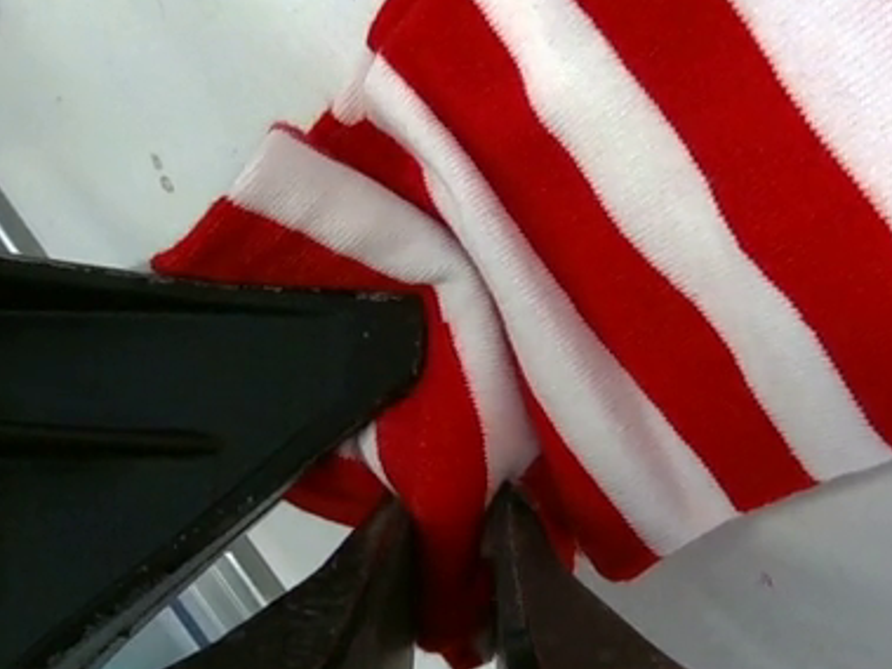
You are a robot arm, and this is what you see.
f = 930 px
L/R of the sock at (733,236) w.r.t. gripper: right
